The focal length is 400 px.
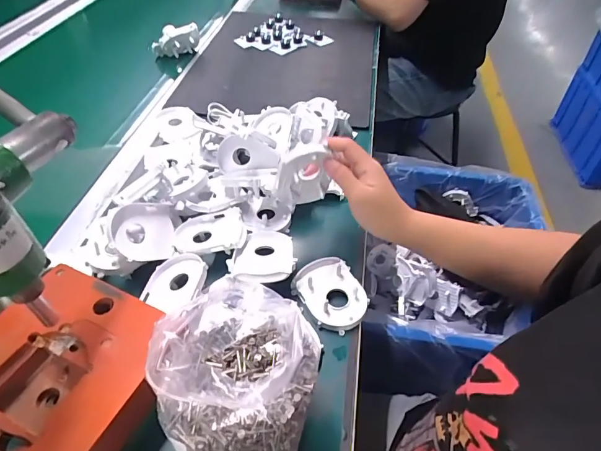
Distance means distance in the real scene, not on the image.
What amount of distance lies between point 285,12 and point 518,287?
1020 millimetres

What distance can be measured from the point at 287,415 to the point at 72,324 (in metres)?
0.203

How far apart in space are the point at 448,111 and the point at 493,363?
1.068 m

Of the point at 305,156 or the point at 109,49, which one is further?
the point at 109,49

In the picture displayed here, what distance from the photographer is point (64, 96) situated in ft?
4.763

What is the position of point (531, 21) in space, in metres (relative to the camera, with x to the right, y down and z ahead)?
(1.220, -1.076, 2.118)

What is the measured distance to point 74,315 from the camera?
1.142 ft

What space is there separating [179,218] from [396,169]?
1.630 feet

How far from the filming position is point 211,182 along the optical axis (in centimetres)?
52.2

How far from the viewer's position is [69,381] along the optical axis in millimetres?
334

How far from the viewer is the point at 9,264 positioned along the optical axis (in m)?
0.238

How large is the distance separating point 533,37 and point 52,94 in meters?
2.329

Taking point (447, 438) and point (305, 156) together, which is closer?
point (447, 438)

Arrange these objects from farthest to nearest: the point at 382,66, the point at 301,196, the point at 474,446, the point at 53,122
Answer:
the point at 382,66 > the point at 301,196 > the point at 53,122 > the point at 474,446

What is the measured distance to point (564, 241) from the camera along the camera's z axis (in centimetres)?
40.3

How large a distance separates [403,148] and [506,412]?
4.510ft

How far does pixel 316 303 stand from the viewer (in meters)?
0.431

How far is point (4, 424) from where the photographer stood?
30.2 cm

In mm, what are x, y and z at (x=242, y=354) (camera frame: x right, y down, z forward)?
(-46, 101, 315)

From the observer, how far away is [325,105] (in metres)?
0.587

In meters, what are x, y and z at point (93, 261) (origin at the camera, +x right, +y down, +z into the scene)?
(-0.226, 0.039, 0.437)

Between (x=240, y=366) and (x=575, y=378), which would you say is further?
(x=240, y=366)

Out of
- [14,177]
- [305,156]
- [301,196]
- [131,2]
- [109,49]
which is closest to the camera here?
[14,177]
